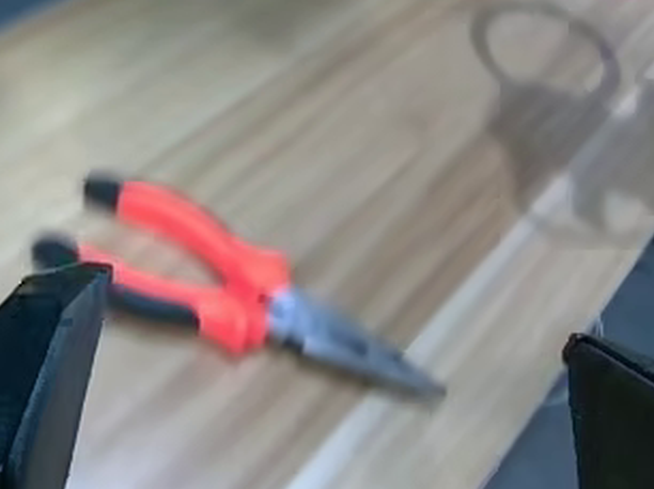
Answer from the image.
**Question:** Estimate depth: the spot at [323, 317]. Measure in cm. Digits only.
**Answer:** 32.8

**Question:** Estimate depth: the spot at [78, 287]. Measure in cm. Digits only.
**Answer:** 10.6

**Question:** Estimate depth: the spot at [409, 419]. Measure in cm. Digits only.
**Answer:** 31.4

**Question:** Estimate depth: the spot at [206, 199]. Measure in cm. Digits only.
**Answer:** 36.6

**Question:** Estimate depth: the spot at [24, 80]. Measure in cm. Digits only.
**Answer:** 39.1

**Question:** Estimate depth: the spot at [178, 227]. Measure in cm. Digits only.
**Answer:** 34.4

